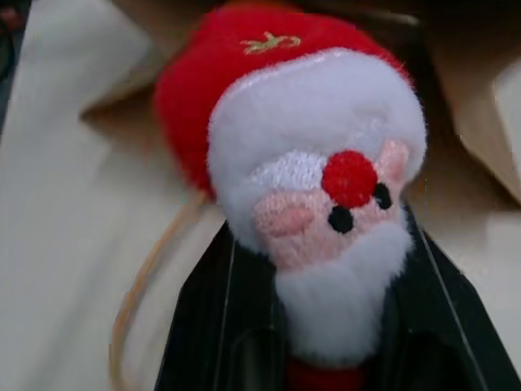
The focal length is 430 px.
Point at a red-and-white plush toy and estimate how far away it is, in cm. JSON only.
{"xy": [292, 119], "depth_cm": 6.5}
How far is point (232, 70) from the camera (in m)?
0.078
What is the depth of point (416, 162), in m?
0.075
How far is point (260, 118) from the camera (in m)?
0.066
